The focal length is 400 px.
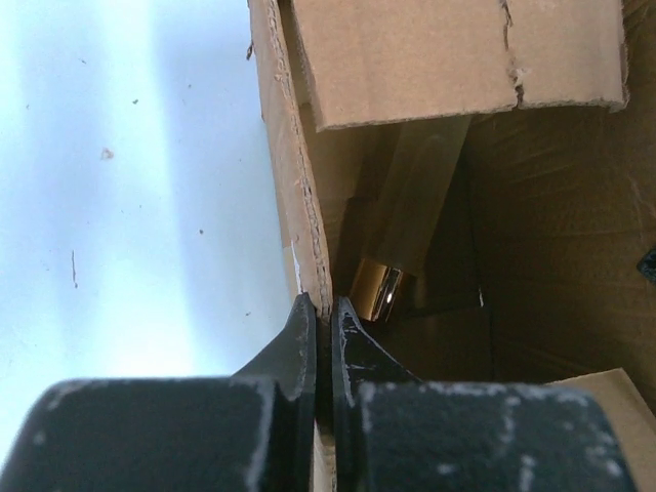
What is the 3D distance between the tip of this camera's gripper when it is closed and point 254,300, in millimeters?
146

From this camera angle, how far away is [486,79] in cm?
13.5

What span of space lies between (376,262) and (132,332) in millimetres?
174

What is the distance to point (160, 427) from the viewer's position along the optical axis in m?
0.032

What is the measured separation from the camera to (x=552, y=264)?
0.774 feet

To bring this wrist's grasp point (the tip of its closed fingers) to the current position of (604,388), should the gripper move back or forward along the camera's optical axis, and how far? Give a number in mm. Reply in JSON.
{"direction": "forward", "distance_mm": 38}

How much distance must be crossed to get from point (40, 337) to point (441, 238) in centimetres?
29.0

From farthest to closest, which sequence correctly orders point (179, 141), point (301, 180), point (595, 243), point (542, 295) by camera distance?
point (179, 141) → point (542, 295) → point (595, 243) → point (301, 180)

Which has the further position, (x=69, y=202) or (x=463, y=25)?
(x=69, y=202)

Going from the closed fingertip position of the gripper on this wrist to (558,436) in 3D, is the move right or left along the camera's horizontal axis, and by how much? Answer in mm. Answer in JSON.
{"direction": "right", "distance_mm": 20}

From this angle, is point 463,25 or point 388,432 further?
point 463,25

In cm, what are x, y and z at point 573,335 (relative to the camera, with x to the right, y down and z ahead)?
(13.7, 4.5, 22.4)

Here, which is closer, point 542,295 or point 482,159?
point 542,295

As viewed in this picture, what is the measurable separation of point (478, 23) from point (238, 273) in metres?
0.211

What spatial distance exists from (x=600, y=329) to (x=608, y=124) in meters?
0.103

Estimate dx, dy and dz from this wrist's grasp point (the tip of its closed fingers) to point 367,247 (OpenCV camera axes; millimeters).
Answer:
(25, -22, 114)

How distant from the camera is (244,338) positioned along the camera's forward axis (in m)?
0.283

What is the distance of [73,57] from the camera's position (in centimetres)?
27.1

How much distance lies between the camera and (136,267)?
0.275m

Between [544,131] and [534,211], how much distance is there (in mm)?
48

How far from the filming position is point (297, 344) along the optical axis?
96mm

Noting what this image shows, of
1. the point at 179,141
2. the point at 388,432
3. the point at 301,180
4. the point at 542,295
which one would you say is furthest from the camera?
the point at 179,141

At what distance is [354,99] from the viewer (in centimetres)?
12.8

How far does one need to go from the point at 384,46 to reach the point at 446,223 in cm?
19.2

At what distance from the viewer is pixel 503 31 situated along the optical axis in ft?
0.441

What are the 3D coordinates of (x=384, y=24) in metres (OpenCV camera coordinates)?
(0.017, -0.076, 0.129)

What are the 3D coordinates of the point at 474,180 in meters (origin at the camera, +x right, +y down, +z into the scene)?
(0.106, -0.055, 0.295)
